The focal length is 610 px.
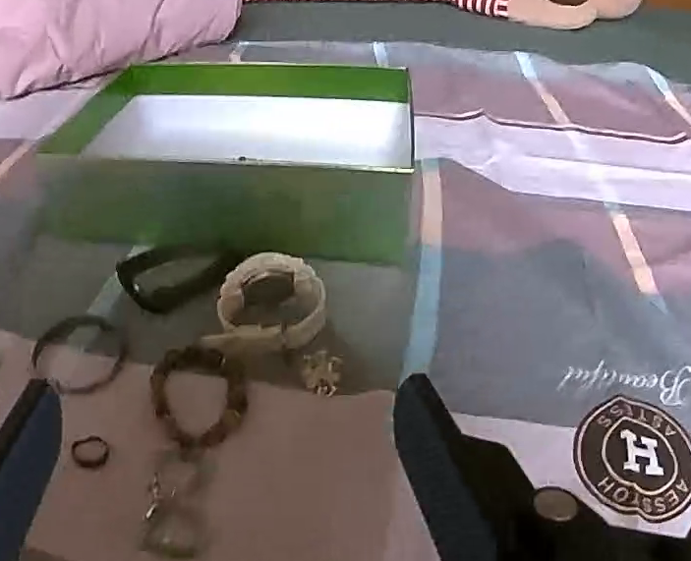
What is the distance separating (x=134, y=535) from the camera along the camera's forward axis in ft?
0.817

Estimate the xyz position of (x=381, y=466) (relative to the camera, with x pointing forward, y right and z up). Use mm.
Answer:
(290, 20, -91)

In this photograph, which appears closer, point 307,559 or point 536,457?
point 307,559

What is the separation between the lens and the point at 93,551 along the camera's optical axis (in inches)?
9.42

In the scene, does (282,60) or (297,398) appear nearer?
(297,398)

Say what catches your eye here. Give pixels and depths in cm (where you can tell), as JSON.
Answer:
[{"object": "box", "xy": [232, 192], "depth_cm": 39.0}, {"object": "small charm", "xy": [320, 368], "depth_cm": 33.5}, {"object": "metal clasp", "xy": [178, 516], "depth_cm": 26.0}, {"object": "beaded bracelet", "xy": [200, 388]}]

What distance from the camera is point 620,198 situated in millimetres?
498

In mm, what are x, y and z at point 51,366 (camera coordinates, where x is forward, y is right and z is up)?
(327, -172, -54)

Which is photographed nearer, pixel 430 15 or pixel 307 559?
pixel 307 559

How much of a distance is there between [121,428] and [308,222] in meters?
0.182

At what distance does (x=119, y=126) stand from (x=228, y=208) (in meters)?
0.210

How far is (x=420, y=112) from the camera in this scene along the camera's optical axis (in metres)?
0.628

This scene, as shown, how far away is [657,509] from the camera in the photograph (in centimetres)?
26.5

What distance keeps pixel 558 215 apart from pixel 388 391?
0.773 feet

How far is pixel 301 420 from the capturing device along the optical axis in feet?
1.020

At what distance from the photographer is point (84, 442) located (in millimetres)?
288

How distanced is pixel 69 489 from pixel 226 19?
2.330ft

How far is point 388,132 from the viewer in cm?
55.5
